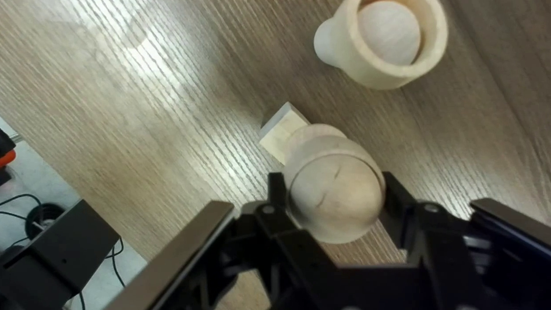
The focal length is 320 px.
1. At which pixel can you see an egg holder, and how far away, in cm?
(337, 195), 14.3 centimetres
